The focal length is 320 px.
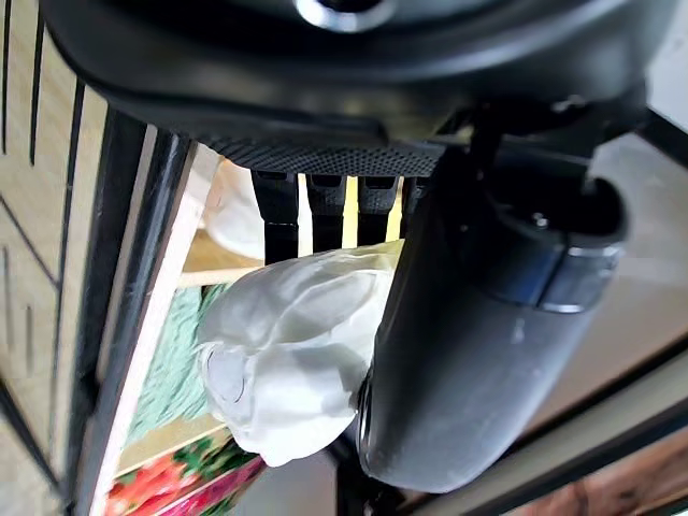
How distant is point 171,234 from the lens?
21.2 centimetres

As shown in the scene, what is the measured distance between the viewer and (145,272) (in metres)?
0.234

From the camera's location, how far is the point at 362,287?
97 mm

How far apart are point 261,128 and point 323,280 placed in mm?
52

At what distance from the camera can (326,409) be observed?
0.095 metres

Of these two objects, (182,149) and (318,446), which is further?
(182,149)

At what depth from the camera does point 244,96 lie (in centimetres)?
4.6

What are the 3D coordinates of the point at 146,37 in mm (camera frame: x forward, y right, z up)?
(40, -27, 30)

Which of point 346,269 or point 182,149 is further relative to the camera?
point 182,149

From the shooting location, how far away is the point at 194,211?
8.55 inches

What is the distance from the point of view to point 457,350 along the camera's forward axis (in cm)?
5.1

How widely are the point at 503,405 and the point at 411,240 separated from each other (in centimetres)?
3.2

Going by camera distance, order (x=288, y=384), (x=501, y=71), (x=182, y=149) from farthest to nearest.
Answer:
(x=182, y=149), (x=288, y=384), (x=501, y=71)

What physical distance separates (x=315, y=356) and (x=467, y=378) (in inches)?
1.97

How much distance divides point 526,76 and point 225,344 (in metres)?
0.097

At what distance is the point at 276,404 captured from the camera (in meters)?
0.094

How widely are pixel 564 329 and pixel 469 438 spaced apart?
0.029 metres

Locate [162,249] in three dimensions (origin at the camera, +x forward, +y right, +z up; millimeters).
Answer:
(220, -133, 16)

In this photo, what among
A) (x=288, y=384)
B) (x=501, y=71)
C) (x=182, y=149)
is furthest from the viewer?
(x=182, y=149)

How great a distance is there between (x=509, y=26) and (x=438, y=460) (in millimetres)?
74

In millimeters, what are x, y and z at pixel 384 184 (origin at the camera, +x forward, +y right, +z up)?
(123, 9, 34)

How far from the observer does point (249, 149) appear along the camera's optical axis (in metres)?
0.070
